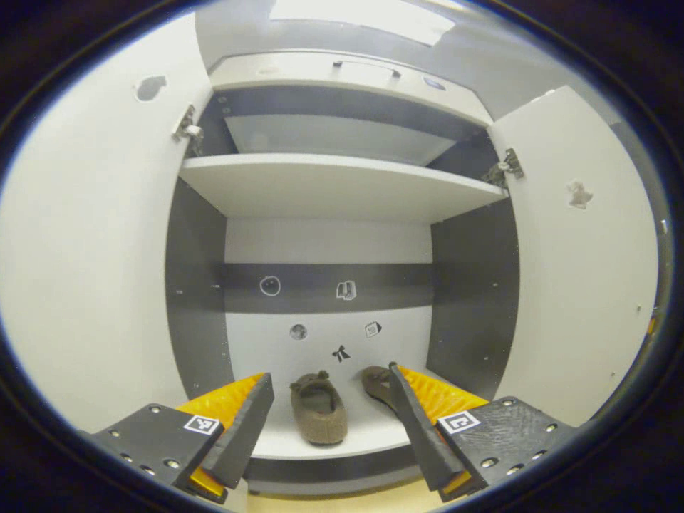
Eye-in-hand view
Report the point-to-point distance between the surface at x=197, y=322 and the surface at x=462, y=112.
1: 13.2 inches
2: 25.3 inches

2

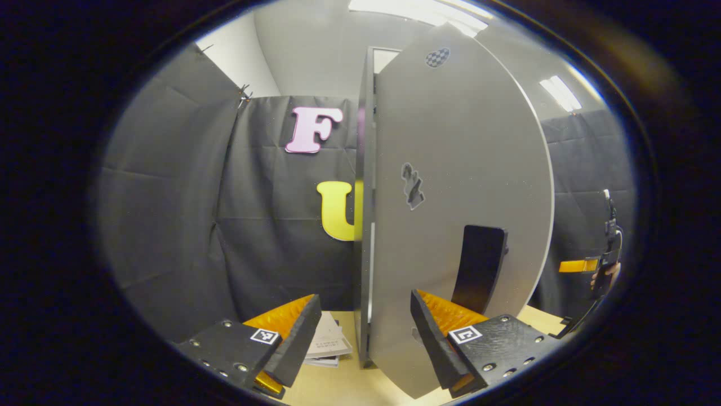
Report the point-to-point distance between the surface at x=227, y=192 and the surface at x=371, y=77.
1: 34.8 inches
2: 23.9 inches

1

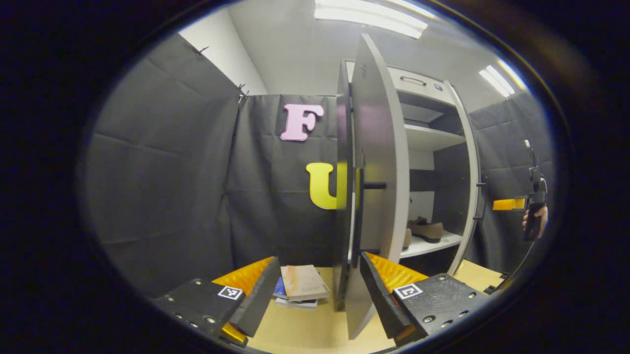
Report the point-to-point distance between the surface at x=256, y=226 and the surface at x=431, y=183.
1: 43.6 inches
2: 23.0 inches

1

